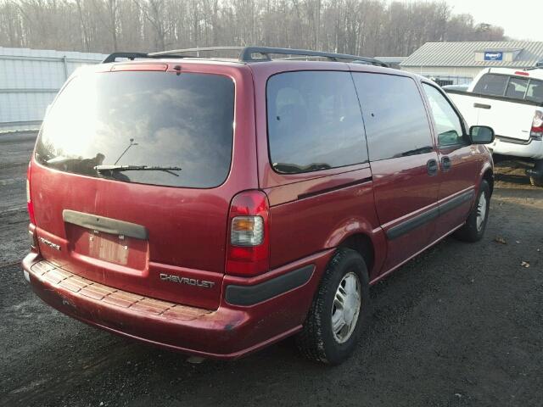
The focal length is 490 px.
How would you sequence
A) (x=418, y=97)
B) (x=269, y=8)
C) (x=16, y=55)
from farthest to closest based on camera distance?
1. (x=269, y=8)
2. (x=16, y=55)
3. (x=418, y=97)

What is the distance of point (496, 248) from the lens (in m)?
5.59

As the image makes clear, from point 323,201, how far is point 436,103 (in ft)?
7.71

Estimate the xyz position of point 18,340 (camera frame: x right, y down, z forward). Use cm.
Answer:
(-172, 93, 334)

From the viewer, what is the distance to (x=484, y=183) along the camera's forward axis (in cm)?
566

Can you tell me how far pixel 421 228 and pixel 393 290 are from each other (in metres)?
0.64

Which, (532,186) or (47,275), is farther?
(532,186)

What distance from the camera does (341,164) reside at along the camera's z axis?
3.04m

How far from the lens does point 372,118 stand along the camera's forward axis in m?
3.45

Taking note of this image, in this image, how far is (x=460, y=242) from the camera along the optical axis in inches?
227

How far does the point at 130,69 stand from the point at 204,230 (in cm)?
108

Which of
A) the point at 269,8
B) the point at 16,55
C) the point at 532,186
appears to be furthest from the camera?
the point at 269,8

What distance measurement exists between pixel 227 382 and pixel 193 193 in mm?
1230

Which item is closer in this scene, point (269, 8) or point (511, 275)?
point (511, 275)

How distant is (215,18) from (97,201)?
205 ft

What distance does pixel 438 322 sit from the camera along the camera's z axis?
12.3 ft

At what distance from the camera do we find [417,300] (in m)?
4.14

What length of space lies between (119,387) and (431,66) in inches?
2232

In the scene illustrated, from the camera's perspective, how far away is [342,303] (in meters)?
3.15

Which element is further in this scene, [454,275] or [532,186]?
[532,186]

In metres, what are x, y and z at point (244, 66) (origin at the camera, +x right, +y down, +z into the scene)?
(-0.14, -0.72, 2.59)

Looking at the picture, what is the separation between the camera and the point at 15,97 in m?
17.9

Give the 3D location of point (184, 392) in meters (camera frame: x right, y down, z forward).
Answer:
(-0.50, 1.09, 2.83)
